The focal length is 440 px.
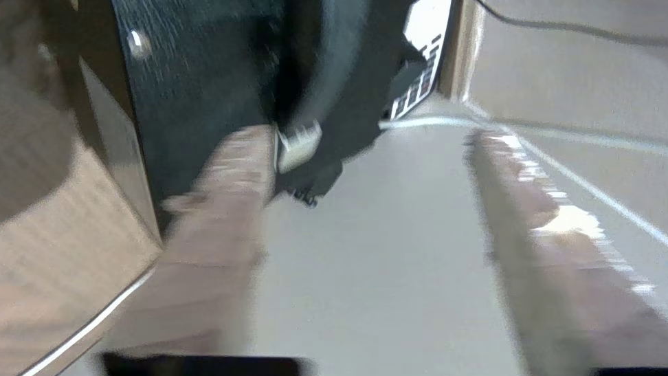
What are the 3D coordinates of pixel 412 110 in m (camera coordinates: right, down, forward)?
(0.113, -0.112, 0.634)

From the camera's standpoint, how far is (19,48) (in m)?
0.278

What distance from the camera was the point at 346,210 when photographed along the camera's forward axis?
593 millimetres

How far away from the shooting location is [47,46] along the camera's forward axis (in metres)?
0.287

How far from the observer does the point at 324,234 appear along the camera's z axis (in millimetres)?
580

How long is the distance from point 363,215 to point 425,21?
25.1cm

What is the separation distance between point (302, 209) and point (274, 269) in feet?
0.305

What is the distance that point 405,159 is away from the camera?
2.029ft

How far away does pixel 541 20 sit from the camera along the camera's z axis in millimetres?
404

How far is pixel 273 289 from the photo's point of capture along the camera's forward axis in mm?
539

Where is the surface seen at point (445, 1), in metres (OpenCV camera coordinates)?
(0.119, -0.197, 0.460)

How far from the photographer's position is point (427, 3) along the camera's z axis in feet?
1.463

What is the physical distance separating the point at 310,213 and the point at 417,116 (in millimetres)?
212

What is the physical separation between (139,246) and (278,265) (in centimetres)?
16.7

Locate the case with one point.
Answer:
(197,47)
